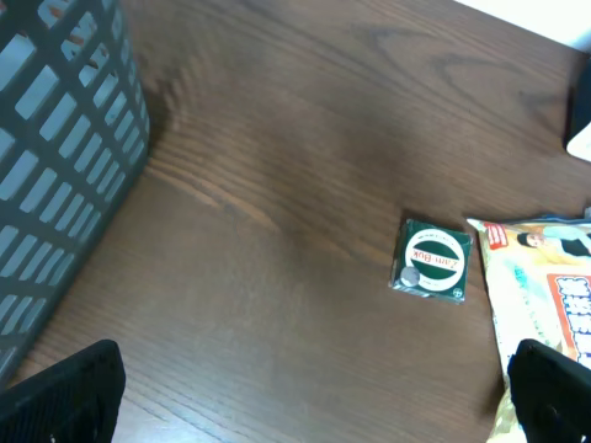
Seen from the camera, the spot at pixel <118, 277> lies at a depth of 35.6 centimeters.
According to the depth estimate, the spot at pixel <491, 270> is 35.0 centimeters from the camera.
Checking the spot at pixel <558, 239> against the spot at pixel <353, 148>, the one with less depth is the spot at pixel <558, 239>.
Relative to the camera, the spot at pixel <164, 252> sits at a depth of 36.5 centimeters.
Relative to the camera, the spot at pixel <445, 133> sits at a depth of 42.2 centimeters.
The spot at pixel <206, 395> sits 33.3 centimeters from the camera.
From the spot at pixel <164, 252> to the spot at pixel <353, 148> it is 21.0 centimeters.
